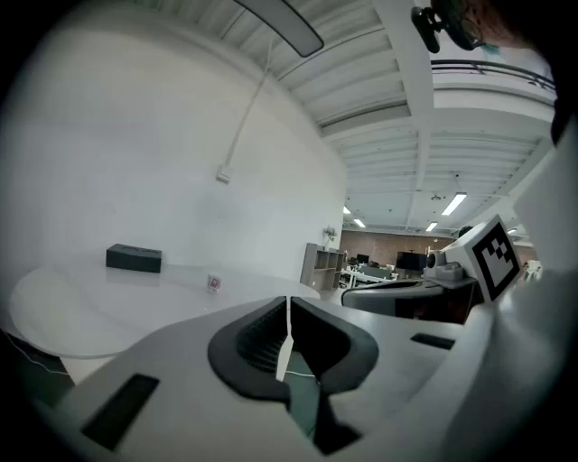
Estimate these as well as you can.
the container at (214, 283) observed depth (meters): 0.44
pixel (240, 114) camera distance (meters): 0.76
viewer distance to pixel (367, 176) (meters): 2.40
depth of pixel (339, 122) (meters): 1.38
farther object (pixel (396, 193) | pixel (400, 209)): pixel (400, 209)
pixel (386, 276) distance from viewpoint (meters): 2.87
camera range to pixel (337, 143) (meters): 1.77
